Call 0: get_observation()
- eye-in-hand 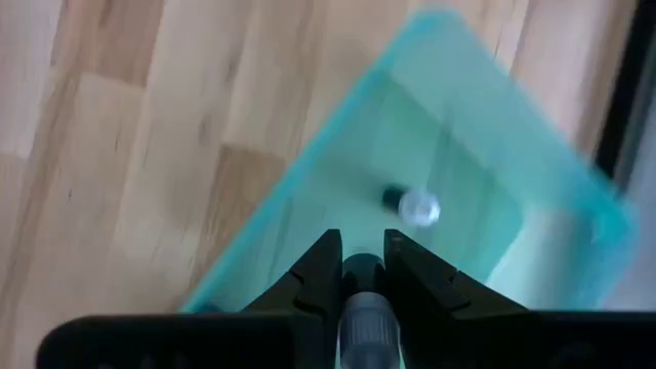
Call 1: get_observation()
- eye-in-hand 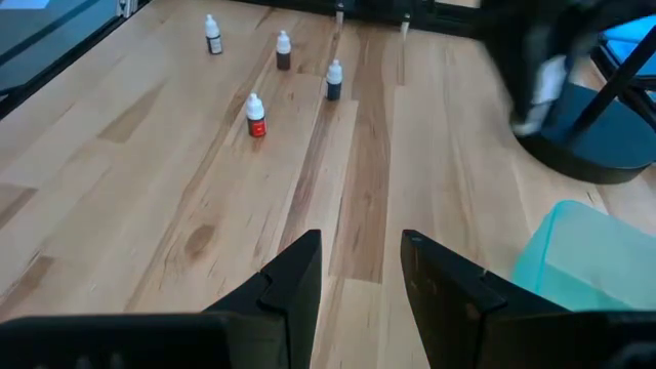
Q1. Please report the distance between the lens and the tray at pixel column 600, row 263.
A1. 26.8 cm

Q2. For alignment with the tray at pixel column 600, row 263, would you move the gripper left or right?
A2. right

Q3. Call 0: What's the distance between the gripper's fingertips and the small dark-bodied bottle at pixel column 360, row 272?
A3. 1.7 cm

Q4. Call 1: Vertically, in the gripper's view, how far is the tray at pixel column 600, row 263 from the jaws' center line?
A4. down by 9.8 cm

